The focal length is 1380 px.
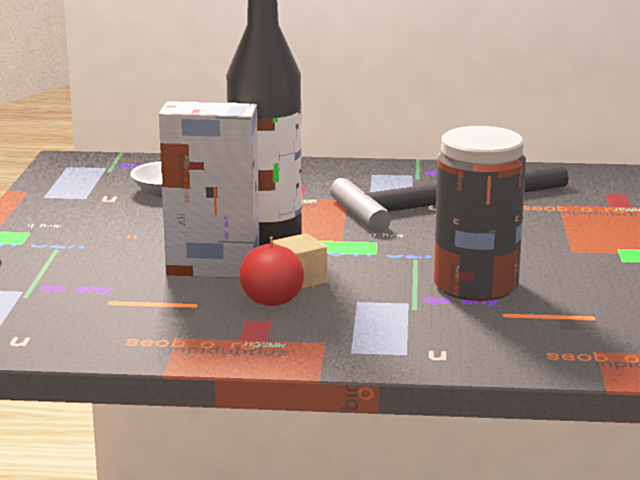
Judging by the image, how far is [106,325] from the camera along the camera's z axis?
1.27 m

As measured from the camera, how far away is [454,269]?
1316mm

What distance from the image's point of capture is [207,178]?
1340 mm

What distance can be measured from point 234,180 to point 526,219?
1.211ft

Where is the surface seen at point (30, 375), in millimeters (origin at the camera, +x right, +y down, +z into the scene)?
(-250, 117, 1189)

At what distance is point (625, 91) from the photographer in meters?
1.89

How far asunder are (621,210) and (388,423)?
26.55 inches

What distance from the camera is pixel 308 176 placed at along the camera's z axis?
65.59 inches

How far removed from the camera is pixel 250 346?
123.4 cm

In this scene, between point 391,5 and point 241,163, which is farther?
point 391,5

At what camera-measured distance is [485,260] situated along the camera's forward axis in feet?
4.28

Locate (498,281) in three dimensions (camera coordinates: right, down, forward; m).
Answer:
(0.171, 0.040, 1.315)

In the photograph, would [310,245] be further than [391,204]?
No

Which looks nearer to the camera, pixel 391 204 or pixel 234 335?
pixel 234 335

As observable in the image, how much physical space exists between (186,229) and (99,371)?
22.1 cm

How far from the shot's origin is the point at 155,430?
7.022ft

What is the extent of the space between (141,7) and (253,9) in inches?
22.66
